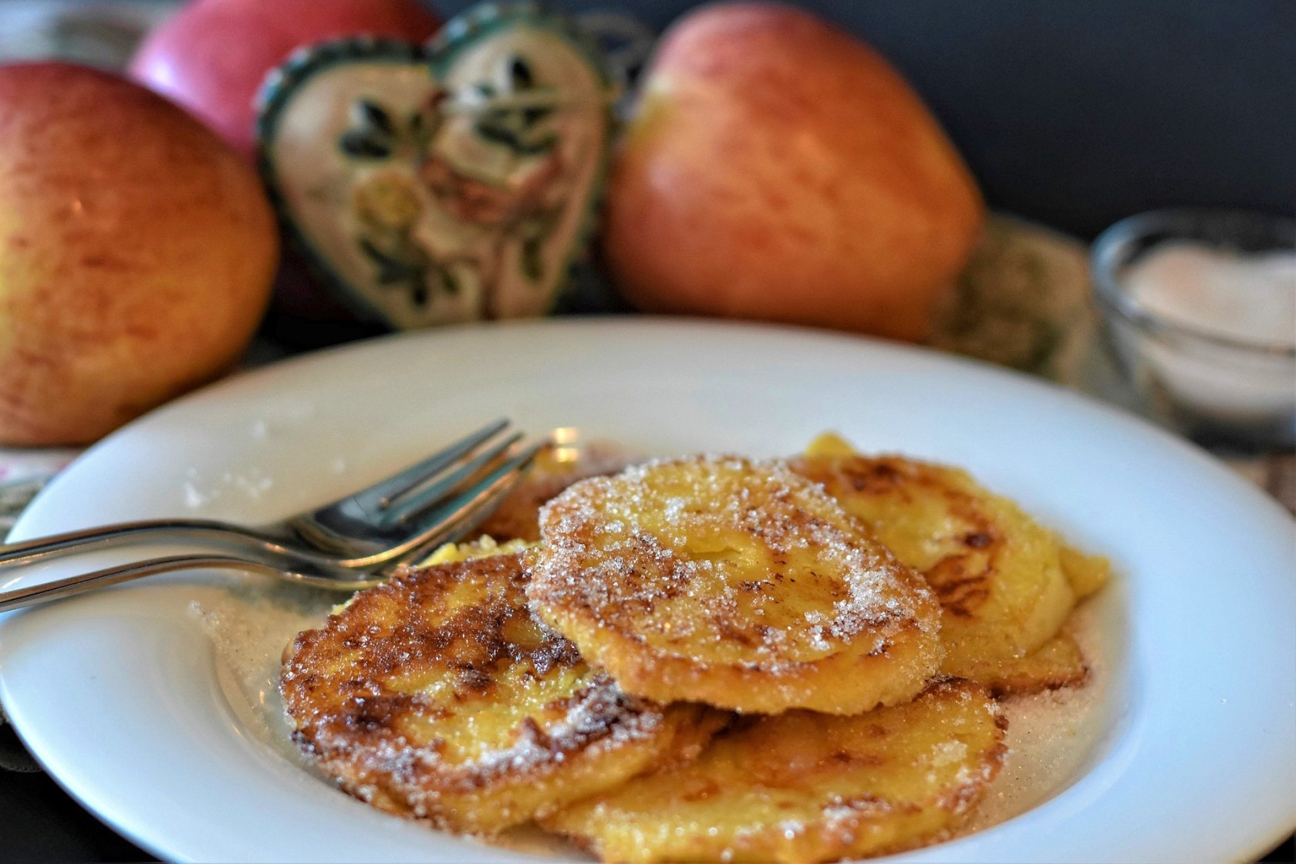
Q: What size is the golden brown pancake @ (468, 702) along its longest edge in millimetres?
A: Around 70 mm, longest side.
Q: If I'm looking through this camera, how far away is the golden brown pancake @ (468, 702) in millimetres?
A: Its depth is about 294 mm.
